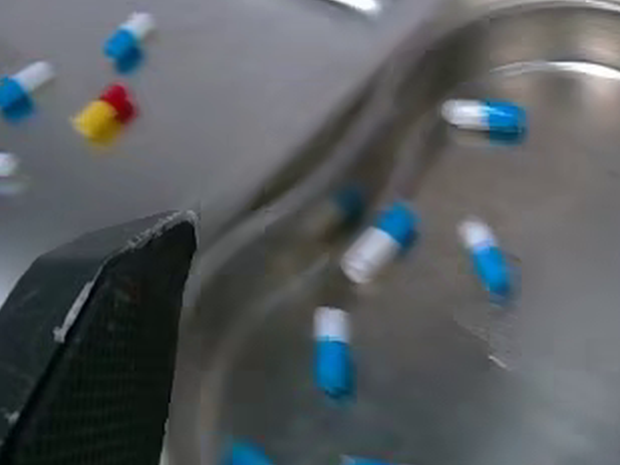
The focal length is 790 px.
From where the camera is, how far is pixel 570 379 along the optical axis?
0.555 ft

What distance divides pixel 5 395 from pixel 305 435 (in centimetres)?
11.7

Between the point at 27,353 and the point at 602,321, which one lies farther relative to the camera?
the point at 602,321

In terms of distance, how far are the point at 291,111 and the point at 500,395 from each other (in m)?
0.115

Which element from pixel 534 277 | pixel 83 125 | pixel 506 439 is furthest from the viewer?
pixel 83 125

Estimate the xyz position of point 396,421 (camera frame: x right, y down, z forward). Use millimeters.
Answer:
(19, 41, 172)

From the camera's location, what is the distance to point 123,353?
7.9 centimetres

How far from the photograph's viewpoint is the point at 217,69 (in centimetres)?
26.7

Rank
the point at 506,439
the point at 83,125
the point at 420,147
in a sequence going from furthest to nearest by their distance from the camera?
the point at 83,125, the point at 420,147, the point at 506,439

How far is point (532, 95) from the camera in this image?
0.221 meters

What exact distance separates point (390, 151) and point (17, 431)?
0.160m

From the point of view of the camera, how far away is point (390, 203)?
20.9 cm

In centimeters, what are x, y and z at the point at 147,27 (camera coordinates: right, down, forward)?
(-5.9, -7.5, 29.0)

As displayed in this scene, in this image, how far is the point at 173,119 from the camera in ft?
0.838

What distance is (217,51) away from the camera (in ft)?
0.899

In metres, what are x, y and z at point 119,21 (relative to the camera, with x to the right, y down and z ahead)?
(-0.071, -0.080, 0.299)

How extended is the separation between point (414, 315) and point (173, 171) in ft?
0.302

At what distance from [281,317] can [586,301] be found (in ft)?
0.239

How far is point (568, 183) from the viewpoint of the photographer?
0.202 metres

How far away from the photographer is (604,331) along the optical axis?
0.572 feet

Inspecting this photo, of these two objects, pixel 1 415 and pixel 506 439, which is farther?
pixel 506 439

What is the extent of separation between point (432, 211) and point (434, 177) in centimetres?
1.2
